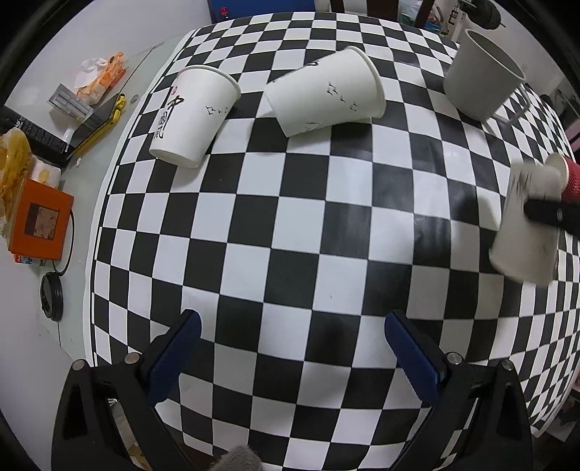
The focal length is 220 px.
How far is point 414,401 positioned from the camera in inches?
5.80

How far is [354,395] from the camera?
0.156m

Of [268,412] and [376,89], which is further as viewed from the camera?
[268,412]

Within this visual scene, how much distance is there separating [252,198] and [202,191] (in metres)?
0.054

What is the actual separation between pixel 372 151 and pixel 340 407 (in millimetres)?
236

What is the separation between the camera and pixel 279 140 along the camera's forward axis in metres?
0.199

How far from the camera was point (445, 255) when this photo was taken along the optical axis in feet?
0.540

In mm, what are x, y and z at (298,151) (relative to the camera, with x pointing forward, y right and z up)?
(194, 7, 87)

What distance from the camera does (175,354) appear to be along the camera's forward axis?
0.077 meters

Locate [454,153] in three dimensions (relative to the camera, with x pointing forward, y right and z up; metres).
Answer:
(0.175, 0.173, 0.098)

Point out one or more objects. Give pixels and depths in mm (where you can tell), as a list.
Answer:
- orange box [40, 224]
- checkered table [290, 235]: 184 mm
- grey cup [482, 79]

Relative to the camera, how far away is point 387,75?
0.198 m

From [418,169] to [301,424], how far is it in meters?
0.262

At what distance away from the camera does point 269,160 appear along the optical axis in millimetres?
196

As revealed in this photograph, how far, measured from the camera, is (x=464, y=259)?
0.529ft

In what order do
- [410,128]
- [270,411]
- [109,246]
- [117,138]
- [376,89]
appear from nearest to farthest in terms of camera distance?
[376,89] < [270,411] < [410,128] < [109,246] < [117,138]

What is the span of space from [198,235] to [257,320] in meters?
0.094

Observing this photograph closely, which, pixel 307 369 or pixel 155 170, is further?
pixel 155 170
